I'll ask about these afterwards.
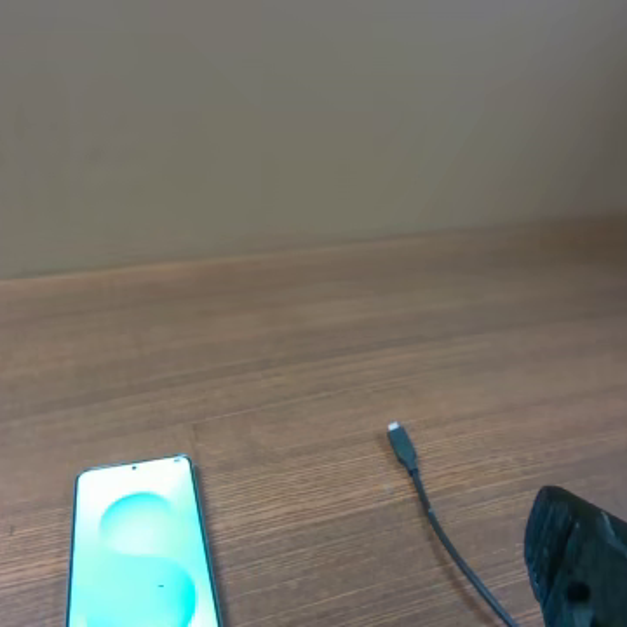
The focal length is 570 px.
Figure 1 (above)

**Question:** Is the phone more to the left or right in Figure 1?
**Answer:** left

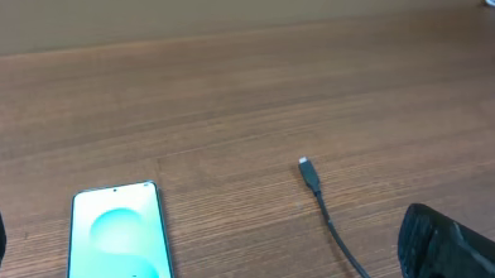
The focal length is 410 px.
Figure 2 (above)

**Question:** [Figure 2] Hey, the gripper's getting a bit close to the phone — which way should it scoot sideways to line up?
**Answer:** left

